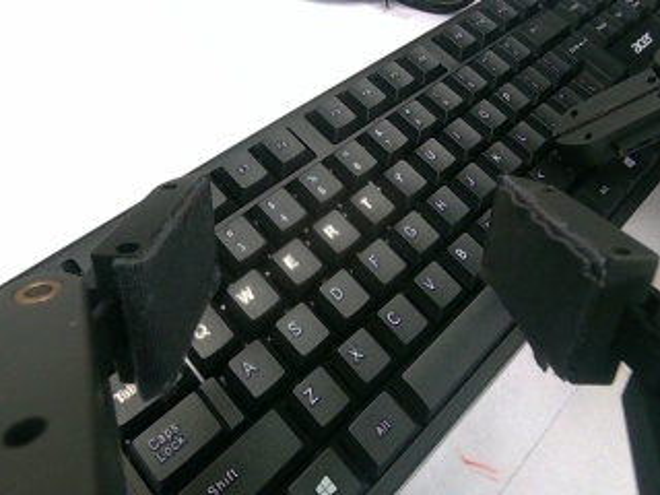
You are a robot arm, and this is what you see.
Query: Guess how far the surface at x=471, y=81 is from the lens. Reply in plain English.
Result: The camera is separated from the surface at x=471, y=81 by 20.7 cm.
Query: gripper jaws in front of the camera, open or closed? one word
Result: Open
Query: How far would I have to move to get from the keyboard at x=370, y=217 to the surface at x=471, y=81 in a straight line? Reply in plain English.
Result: From the keyboard at x=370, y=217 to the surface at x=471, y=81 it is 9.3 cm.
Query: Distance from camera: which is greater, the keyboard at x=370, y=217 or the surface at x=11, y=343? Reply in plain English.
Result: Looking at the keyboard at x=370, y=217 and the surface at x=11, y=343, the one further back is the keyboard at x=370, y=217.
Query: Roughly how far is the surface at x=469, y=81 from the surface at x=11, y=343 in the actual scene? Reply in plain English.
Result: The distance separating the surface at x=469, y=81 and the surface at x=11, y=343 is roughly 20.2 cm.
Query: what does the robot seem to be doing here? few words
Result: Reaching toward a keyboard
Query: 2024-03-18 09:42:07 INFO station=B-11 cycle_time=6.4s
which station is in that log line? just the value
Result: B-11
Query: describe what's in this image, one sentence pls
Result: Black gripper fingers are held over a black Acer computer keyboard lying on a white surface, with another dark jointed part at the right.
